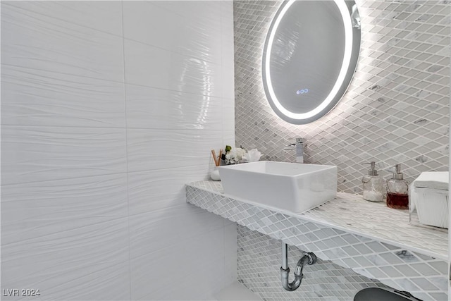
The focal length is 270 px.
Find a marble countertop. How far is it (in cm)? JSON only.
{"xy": [367, 223], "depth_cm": 87.2}
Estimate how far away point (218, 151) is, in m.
1.668
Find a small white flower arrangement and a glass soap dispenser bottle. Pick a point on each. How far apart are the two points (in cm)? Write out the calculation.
Small white flower arrangement: pixel (239, 155), depth ≈ 154.9 cm
Glass soap dispenser bottle: pixel (397, 190), depth ≈ 100.6 cm
Gap across the image ≈ 56.5 cm
Depth gap = 154.9 − 100.6 = 54.3 cm
Straight-line distance = √(gap across the image² + depth gap²) = √(56.5² + 54.3²) = 78.4 cm
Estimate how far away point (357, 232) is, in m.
0.807
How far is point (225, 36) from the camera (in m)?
1.680
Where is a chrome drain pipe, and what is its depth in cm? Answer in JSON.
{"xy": [298, 270], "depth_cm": 117.9}
